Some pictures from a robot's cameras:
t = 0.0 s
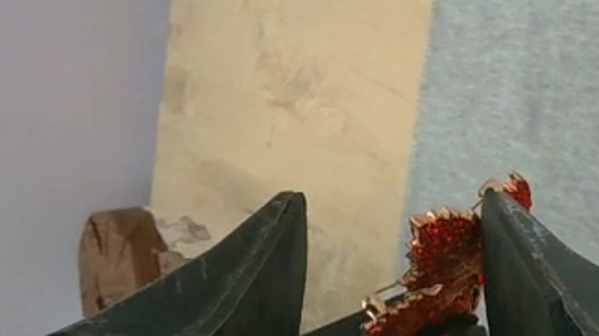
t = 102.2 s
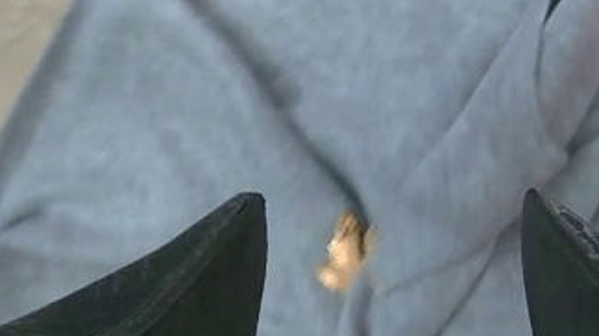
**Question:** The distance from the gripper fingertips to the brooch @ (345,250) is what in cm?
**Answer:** 11.3 cm

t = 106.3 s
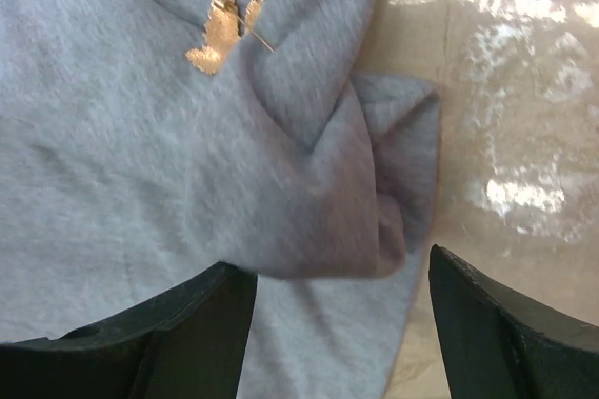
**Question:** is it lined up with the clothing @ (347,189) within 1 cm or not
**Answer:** No

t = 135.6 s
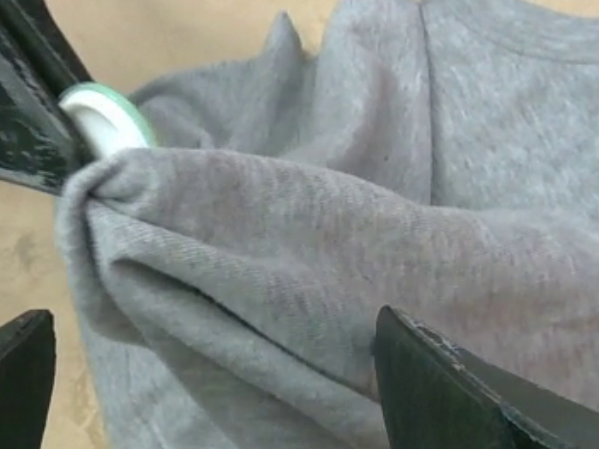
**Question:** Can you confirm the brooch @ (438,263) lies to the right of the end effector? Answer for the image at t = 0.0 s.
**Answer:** Yes

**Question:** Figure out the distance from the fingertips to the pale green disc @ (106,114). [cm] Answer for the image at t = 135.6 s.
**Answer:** 5.1 cm

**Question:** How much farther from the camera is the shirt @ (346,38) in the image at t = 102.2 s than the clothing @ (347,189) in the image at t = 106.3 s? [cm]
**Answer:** 13.7 cm

